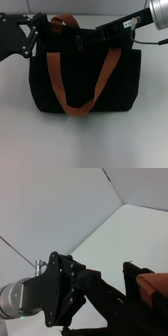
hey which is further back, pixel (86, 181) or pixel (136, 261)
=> pixel (86, 181)
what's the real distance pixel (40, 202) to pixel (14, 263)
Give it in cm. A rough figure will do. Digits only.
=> 21
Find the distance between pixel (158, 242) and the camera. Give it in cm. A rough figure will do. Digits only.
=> 54
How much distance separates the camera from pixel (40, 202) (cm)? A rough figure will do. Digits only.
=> 67
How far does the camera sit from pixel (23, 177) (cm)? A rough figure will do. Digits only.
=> 63
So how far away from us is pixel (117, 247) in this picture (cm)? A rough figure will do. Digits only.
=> 63
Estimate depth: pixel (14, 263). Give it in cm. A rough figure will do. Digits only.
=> 70
